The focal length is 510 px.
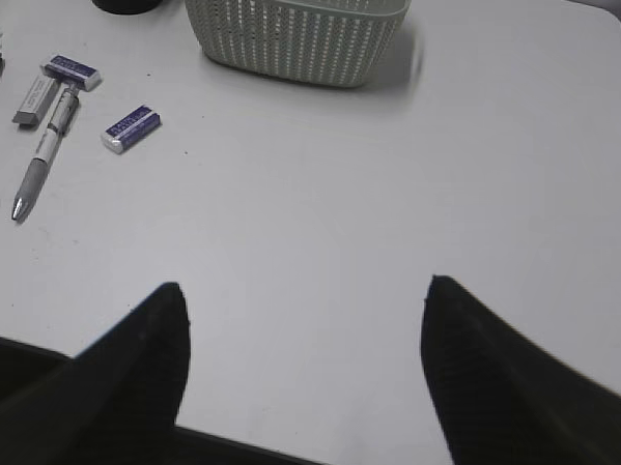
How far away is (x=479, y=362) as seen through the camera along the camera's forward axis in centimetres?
9.0

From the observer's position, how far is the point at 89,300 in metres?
0.354

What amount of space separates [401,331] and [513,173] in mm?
194

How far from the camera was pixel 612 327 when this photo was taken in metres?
0.382

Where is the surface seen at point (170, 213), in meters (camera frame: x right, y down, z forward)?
(-0.109, -0.015, 0.397)

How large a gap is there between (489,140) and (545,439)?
0.445 metres

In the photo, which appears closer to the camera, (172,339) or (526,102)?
(172,339)

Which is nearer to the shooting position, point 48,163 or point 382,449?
point 382,449

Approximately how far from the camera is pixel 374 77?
20.07 inches

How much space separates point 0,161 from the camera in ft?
1.342

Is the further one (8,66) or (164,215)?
(8,66)

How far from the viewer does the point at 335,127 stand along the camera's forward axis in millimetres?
466

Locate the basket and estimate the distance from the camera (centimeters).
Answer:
(303,30), 43.0 centimeters

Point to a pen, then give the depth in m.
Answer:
[43,160], 0.404 m

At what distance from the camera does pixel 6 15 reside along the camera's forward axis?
504mm

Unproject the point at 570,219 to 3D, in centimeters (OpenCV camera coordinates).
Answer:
(22.1, -1.2, 43.4)

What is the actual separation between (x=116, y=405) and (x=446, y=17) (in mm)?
597

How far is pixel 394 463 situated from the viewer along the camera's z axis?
0.318 meters

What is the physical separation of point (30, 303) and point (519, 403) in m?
0.352
